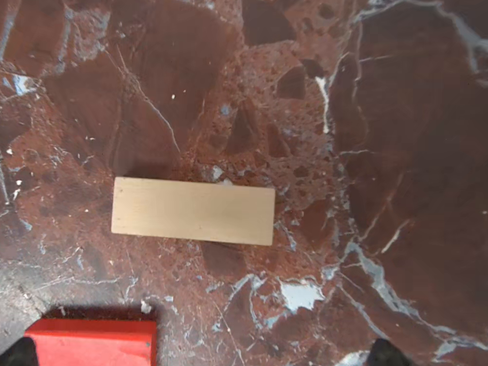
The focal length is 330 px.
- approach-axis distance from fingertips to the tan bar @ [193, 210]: 6.7cm
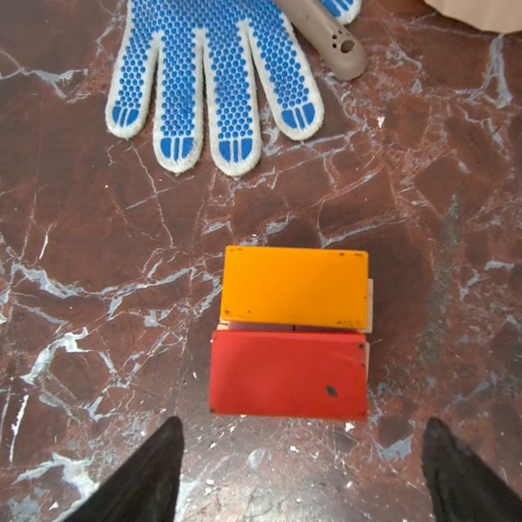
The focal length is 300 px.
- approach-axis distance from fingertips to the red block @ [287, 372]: 2.0cm
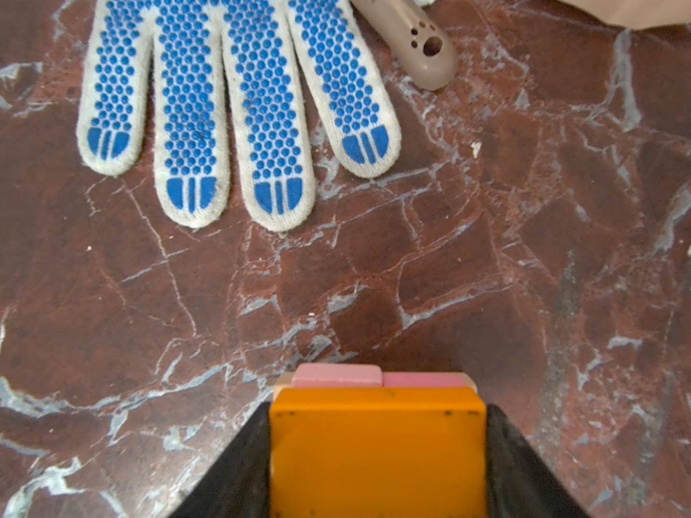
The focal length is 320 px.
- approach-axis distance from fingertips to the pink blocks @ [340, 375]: 1.5cm
